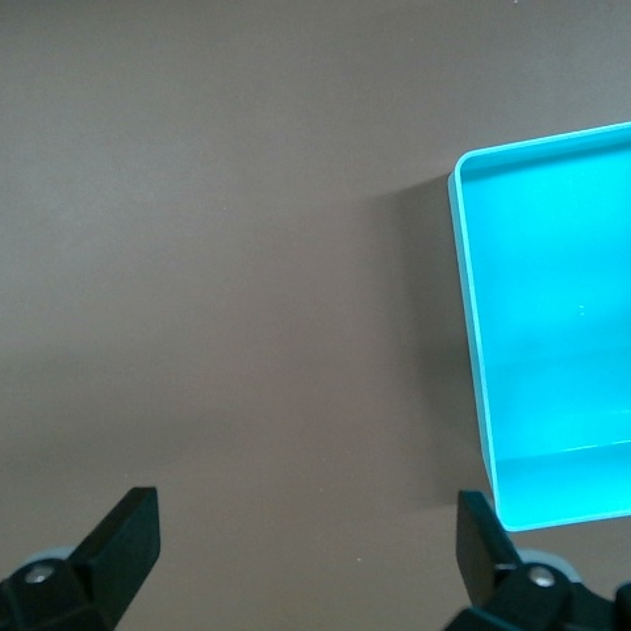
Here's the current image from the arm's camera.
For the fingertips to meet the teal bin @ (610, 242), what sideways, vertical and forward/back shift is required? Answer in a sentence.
It needs 26.4 centimeters to the right, 9.4 centimeters up and 32.5 centimeters forward.

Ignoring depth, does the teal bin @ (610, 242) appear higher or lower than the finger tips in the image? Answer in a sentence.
In the image, the teal bin @ (610, 242) appears higher than the finger tips.

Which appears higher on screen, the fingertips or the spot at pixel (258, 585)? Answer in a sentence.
In the image, the fingertips appear higher than the spot at pixel (258, 585).

